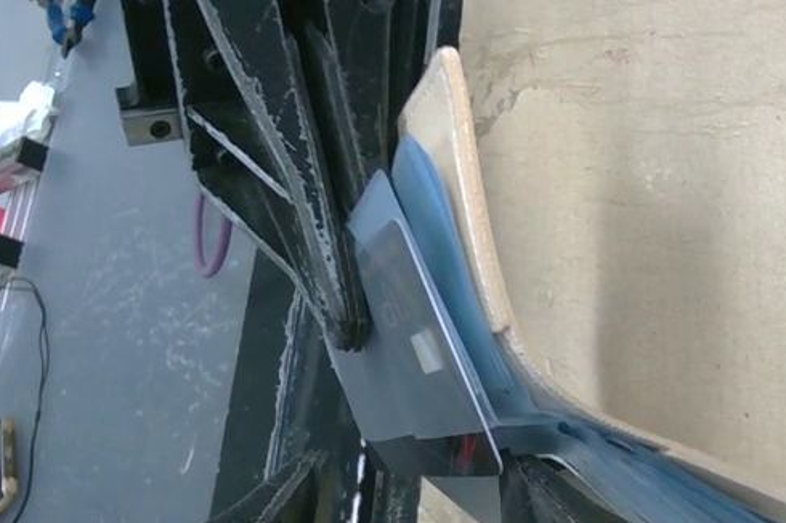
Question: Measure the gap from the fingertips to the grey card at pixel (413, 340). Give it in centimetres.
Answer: About 2.1 centimeters

